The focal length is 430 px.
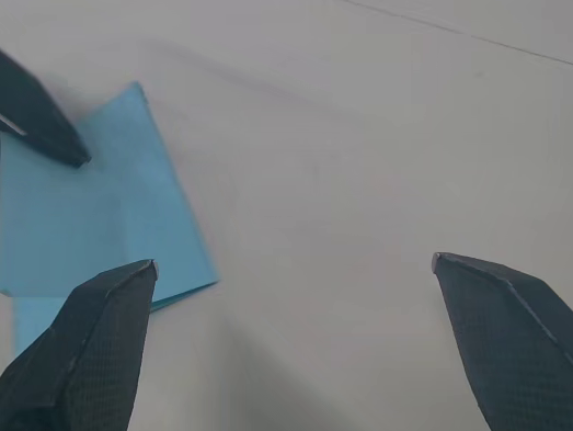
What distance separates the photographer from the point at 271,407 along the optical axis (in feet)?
0.455

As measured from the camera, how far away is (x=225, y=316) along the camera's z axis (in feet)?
0.534

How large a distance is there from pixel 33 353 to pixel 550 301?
0.081 metres

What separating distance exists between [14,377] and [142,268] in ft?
0.124

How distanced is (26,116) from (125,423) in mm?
157

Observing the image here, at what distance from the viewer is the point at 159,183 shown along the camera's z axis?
0.660 feet

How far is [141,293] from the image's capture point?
88 mm

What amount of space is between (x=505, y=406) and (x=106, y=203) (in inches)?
6.84

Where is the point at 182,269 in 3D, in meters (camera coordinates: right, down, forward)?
(-0.043, 0.022, 0.176)

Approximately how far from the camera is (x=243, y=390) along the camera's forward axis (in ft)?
0.471

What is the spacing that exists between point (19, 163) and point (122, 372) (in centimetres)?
14.7

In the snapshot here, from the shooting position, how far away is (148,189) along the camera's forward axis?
0.200 m

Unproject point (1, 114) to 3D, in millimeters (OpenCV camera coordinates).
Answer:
(-125, -44, 179)

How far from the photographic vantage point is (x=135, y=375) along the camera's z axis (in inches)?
3.28

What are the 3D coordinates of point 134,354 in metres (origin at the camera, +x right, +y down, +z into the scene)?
(-0.030, 0.028, 0.083)

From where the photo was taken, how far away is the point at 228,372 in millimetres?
148

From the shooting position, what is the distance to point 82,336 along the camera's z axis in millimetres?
62
